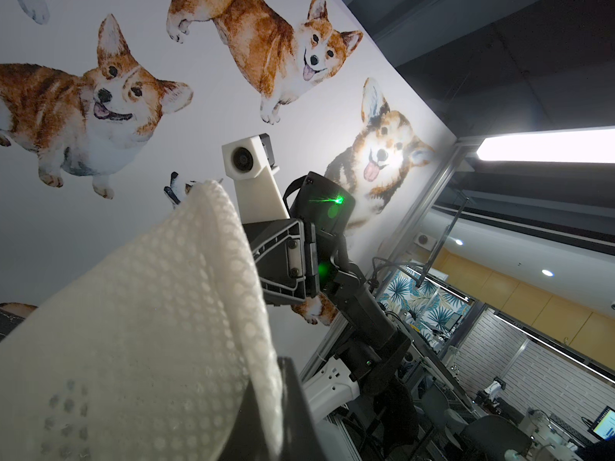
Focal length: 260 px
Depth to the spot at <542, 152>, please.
60 cm.
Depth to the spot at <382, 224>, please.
79 cm.
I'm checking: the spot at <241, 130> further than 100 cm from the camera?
Nope.
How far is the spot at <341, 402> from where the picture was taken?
50 cm.
